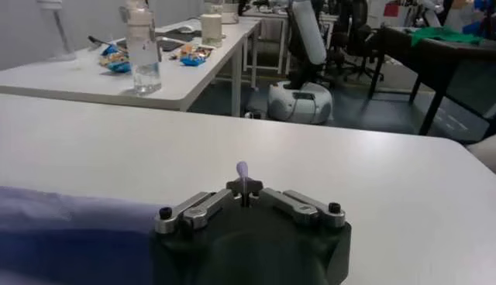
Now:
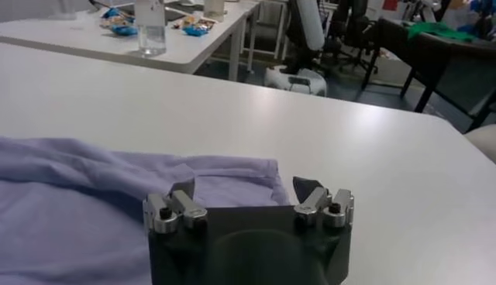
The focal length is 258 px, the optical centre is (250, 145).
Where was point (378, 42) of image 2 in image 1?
[382, 50]
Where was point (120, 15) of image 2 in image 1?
[118, 52]
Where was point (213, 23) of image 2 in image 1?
[211, 50]
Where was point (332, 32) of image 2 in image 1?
[334, 43]
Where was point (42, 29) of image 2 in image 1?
[42, 74]
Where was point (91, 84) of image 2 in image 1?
[82, 132]
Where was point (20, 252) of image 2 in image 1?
out of view
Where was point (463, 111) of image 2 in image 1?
[478, 114]
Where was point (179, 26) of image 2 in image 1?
[177, 57]
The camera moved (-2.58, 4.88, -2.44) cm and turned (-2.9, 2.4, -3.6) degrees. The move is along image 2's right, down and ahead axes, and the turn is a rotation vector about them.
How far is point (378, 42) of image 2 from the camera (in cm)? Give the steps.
In image 1: (382, 50)
Lens distortion: small
Without the rotation = (382, 50) rotated by (2.9, -2.4, 3.6) degrees = (377, 45)
Parallax in y = 45 - 42 = 3 px, too small to triangulate
Estimated depth ≈ 263.4 cm
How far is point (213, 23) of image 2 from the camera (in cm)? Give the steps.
In image 1: (211, 50)
Lens distortion: small
Without the rotation = (211, 50) rotated by (2.9, -2.4, 3.6) degrees = (206, 31)
Parallax in y = 31 - 23 = 8 px, too small to triangulate
Estimated depth ≈ 109.3 cm
